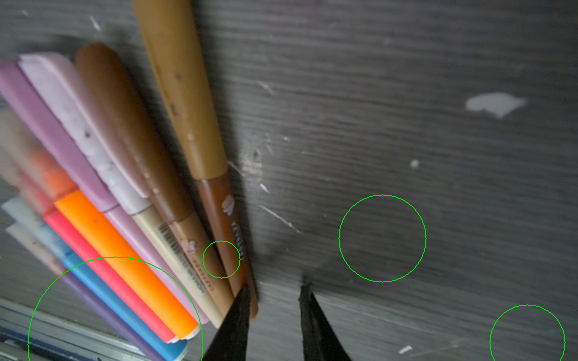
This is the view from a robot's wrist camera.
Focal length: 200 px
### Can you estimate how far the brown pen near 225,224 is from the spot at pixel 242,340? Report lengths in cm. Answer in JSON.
{"estimate_cm": 4.2}

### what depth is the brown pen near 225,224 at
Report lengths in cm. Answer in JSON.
{"estimate_cm": 8.0}

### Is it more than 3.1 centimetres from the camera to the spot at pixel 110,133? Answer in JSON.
{"estimate": true}

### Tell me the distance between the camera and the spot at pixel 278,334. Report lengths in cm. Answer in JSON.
{"estimate_cm": 12.3}

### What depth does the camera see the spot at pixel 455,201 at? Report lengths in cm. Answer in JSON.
{"estimate_cm": 6.7}

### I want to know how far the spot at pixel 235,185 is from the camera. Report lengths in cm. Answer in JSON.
{"estimate_cm": 8.2}

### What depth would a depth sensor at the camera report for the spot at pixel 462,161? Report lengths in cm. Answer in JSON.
{"estimate_cm": 6.1}

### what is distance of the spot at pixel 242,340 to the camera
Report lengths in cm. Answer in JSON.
{"estimate_cm": 7.7}

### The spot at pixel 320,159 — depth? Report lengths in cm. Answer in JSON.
{"estimate_cm": 7.0}

